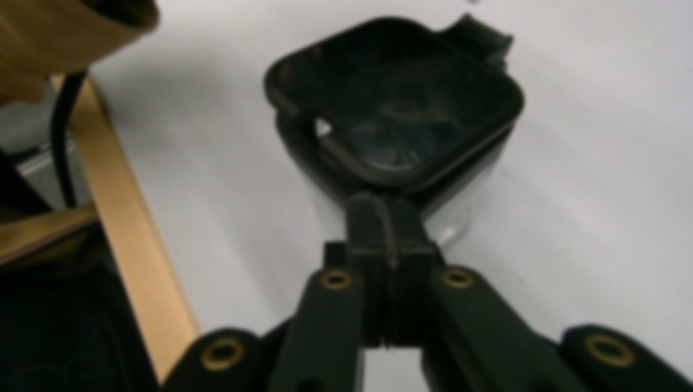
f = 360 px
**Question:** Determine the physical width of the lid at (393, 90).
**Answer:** around 8.0 cm

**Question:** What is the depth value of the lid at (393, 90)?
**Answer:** around 12.8 cm

